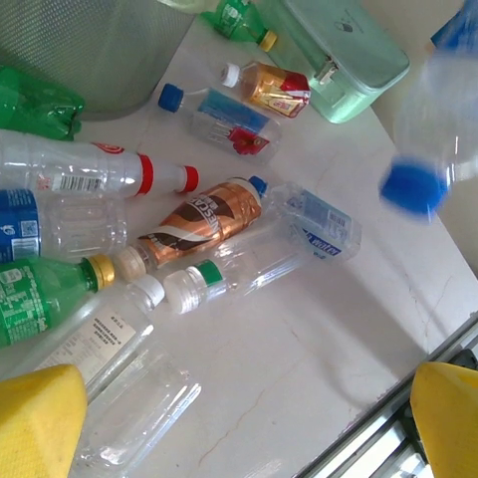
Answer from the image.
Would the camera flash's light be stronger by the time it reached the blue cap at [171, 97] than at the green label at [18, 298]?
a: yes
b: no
b
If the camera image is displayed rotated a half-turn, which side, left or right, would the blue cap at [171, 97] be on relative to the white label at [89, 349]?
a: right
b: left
b
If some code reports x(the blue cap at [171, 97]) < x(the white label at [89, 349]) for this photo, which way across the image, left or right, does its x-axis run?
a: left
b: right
a
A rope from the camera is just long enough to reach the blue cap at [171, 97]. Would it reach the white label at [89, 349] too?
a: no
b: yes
b
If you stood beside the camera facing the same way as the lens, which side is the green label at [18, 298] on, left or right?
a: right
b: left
b
